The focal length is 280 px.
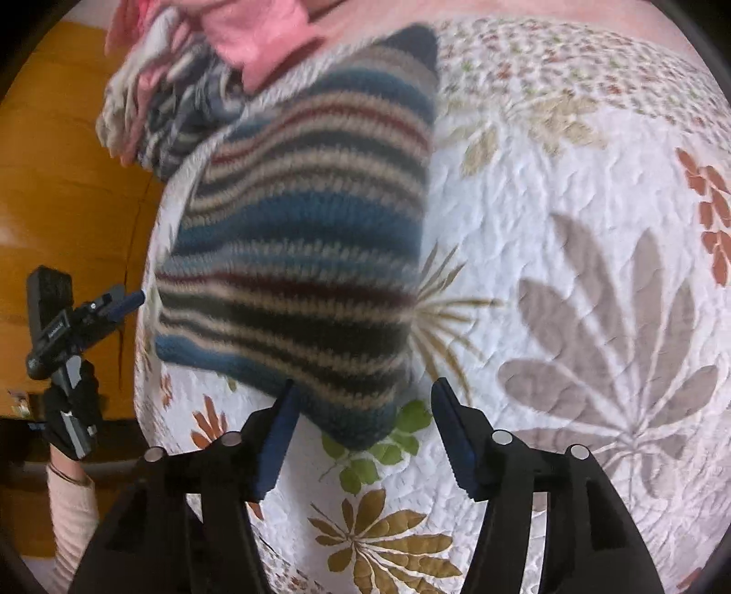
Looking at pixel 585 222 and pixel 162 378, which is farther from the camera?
pixel 162 378

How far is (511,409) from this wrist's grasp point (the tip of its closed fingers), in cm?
9.3

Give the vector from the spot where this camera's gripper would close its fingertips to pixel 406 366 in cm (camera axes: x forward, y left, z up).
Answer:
(5.4, -2.6, 0.0)

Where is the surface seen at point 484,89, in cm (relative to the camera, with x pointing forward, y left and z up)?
(16.5, -10.0, 18.7)

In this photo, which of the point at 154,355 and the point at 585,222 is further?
the point at 154,355

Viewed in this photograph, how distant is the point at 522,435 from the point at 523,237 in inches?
4.90

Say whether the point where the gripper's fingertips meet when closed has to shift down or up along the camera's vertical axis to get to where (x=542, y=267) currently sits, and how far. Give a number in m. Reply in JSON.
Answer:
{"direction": "up", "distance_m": 0.063}

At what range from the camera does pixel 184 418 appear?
34.9 centimetres

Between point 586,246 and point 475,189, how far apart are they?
3.28 inches

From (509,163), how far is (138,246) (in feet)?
5.76

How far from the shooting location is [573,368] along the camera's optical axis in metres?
0.13

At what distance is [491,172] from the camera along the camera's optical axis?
0.531ft

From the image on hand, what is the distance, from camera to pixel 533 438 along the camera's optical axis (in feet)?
0.46

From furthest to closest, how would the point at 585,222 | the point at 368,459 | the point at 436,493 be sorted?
the point at 368,459
the point at 436,493
the point at 585,222

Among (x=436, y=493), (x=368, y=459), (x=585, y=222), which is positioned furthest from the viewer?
(x=368, y=459)

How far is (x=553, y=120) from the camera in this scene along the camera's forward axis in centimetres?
13.7

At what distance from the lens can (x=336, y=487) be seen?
0.660 feet

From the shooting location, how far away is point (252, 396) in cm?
25.7

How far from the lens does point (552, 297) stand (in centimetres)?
14.2

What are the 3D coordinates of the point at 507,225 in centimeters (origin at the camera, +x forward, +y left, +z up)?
(15.8, -9.1, 5.4)

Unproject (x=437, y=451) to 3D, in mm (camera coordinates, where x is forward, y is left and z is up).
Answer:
(168, -48, -94)

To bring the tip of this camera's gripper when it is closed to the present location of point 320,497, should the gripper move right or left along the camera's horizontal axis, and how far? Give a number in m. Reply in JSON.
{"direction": "left", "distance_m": 0.041}

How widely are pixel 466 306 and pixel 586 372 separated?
0.09m

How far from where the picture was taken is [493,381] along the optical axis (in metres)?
0.16

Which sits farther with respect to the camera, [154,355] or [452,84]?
[154,355]

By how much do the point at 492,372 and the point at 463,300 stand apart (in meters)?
0.05

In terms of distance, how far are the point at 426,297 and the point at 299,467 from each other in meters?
0.18
